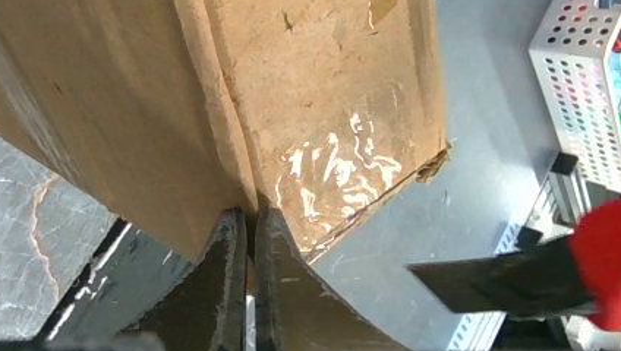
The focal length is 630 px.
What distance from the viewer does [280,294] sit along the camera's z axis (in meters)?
0.091

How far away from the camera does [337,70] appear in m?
0.142

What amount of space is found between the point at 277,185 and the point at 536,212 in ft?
2.454

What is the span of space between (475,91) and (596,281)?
0.521 meters

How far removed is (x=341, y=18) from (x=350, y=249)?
15.60 inches

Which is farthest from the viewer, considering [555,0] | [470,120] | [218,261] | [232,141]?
[555,0]

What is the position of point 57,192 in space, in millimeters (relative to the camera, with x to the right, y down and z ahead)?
(-127, 9, 310)

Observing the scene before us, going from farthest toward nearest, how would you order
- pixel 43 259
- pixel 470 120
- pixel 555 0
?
pixel 555 0, pixel 470 120, pixel 43 259

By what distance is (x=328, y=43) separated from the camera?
0.138 meters

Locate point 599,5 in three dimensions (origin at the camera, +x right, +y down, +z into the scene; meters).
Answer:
(0.295, -0.176, 0.662)

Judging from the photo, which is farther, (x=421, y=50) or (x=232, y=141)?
(x=421, y=50)

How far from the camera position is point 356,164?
15.8cm

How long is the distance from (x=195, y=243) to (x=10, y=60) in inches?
3.17

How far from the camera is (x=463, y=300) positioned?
0.136m

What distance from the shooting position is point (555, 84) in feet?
2.325

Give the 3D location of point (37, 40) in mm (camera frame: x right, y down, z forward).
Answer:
(-70, -35, 156)

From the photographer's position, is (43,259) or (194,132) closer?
(194,132)

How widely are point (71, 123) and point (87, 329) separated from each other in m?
0.205

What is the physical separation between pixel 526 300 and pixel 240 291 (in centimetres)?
6.2

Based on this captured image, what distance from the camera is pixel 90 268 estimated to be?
0.337m

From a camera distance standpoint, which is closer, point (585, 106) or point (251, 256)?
point (251, 256)

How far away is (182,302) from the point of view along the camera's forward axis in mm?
88

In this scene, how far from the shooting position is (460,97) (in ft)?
1.965
